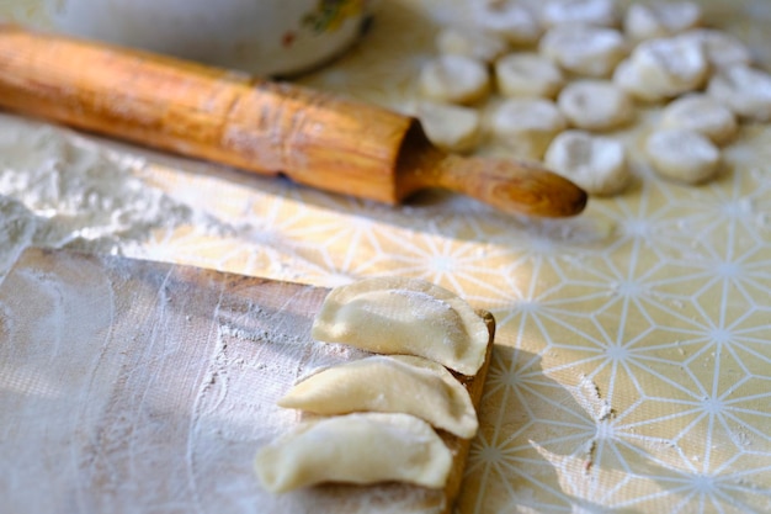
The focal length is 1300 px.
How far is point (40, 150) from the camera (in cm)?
67.2
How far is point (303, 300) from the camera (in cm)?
56.3
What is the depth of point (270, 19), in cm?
70.1
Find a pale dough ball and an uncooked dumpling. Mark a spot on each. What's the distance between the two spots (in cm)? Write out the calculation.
Pale dough ball: at (663, 69), depth ≈ 69.9 cm
Uncooked dumpling: at (389, 392), depth ≈ 50.7 cm
Gap across the image ≈ 21.3 cm
Depth gap = 69.9 - 50.7 = 19.2 cm
Distance = sqrt(gap across the image^2 + depth gap^2) = sqrt(21.3^2 + 19.2^2) = 28.7 cm
